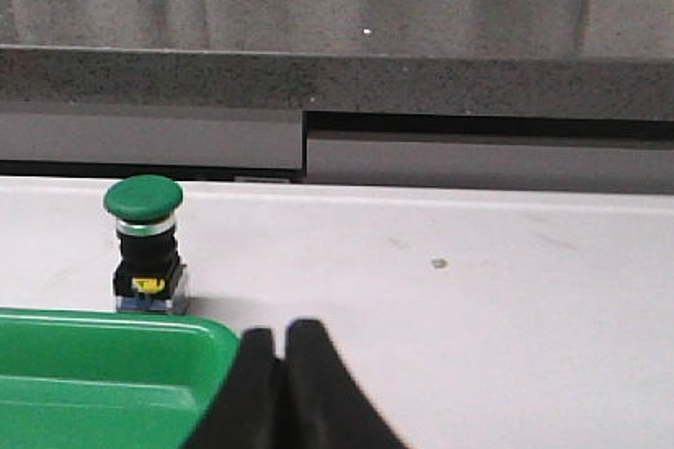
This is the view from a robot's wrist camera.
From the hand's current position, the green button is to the left.
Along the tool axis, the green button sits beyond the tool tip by 25.6 centimeters.
